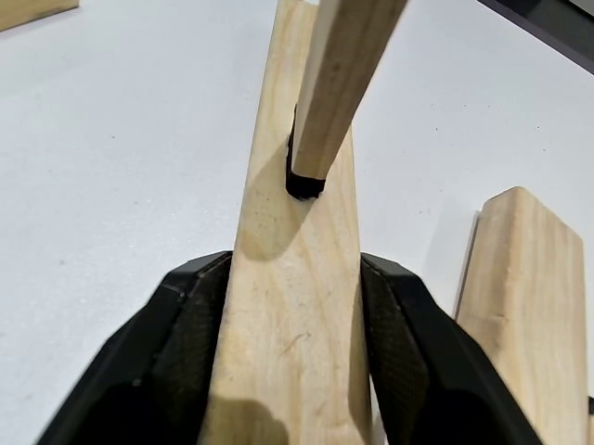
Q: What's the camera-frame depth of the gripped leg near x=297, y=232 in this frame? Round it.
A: Depth: 9 cm.
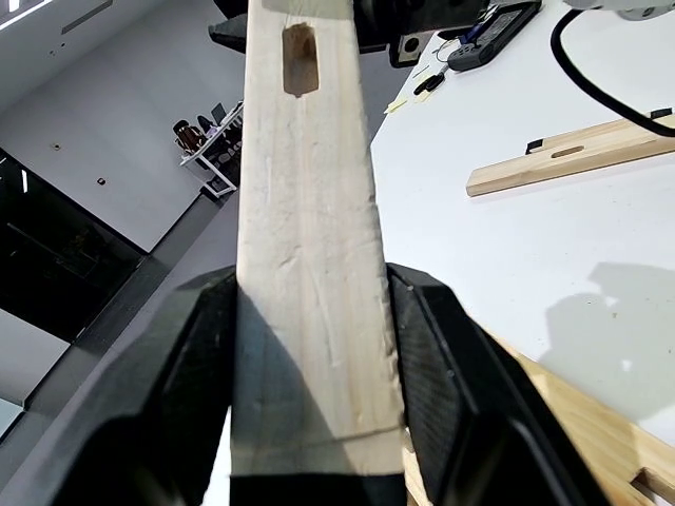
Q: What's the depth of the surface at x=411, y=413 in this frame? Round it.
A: Depth: 7 cm.
